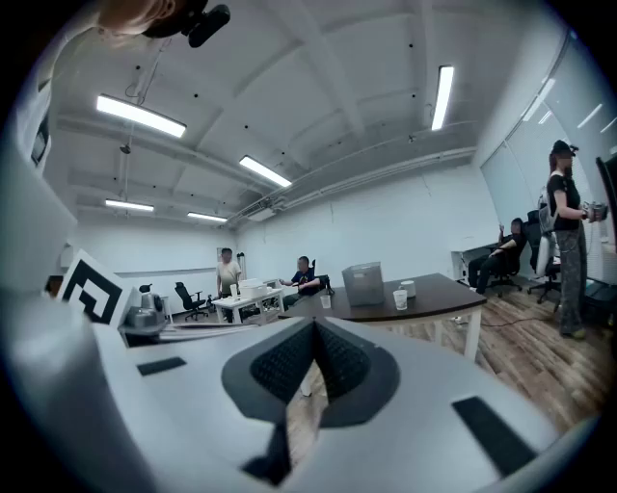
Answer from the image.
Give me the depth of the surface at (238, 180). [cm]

316.4 centimetres.

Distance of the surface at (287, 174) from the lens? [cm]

386.8 centimetres.

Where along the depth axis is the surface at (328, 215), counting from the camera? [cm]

391.0 centimetres.

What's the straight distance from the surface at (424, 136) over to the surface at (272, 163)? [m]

3.648 metres.

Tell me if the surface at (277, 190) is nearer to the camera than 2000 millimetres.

No.

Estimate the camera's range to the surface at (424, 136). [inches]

91.0 inches.

